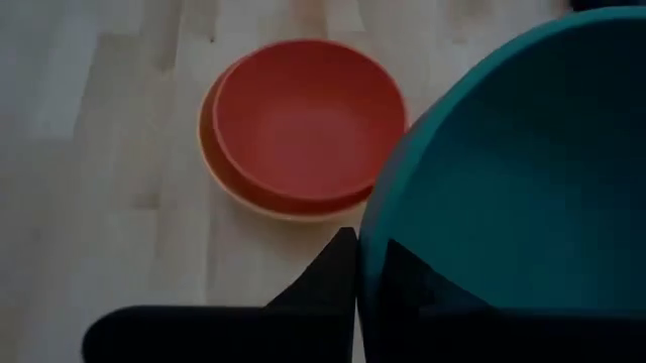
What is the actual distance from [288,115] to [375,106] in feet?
0.26

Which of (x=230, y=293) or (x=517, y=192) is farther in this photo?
(x=230, y=293)

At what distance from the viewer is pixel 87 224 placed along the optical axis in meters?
0.27

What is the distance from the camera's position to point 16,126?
0.30 m

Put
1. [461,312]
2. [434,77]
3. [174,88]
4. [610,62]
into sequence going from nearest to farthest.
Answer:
[461,312]
[610,62]
[174,88]
[434,77]

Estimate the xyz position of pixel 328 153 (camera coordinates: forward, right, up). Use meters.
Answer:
(0.289, 0.002, 0.026)

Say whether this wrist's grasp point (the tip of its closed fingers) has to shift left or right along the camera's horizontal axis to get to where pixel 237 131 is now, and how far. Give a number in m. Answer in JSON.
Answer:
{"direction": "left", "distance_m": 0.084}

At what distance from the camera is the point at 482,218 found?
5.18 inches

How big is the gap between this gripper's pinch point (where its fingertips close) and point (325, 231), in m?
0.19

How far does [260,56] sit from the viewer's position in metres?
0.28

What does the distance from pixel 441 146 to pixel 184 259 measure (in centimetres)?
23.5

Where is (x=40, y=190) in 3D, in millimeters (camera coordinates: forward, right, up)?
(282, -249, -6)

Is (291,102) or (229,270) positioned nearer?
(229,270)

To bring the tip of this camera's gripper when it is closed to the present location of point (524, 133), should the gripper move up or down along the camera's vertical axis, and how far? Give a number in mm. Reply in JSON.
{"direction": "up", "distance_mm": 38}

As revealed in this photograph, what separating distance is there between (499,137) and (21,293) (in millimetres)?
341

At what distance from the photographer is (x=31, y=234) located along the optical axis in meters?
0.27

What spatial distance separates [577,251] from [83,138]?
0.38 metres

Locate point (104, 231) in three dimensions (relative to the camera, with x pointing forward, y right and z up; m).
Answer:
(0.274, -0.188, -0.041)

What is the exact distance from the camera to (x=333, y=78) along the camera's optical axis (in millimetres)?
297

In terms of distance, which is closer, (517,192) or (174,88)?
(517,192)

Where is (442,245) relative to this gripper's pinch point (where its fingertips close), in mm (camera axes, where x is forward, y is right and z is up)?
(15, 34, -5)

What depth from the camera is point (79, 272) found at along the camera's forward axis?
25.9 centimetres

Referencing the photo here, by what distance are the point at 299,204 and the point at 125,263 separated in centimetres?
15.8

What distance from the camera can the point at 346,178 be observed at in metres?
0.27

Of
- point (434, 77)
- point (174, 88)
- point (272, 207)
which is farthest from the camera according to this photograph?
point (434, 77)

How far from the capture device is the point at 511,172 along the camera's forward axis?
0.13 meters

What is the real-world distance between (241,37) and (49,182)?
0.784 ft
